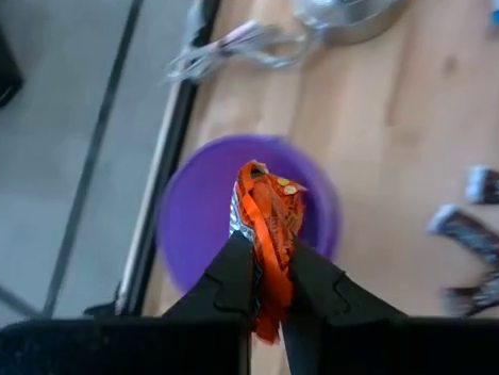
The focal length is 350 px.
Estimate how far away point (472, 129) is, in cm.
31.3
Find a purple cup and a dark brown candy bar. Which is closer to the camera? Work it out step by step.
Purple cup: at (193, 226), depth ≈ 33.6 cm
Dark brown candy bar: at (455, 225), depth ≈ 29.7 cm
Compare the depths: 29.7 < 33.6
Closer: dark brown candy bar
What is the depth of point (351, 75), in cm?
36.8
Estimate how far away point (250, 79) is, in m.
0.419
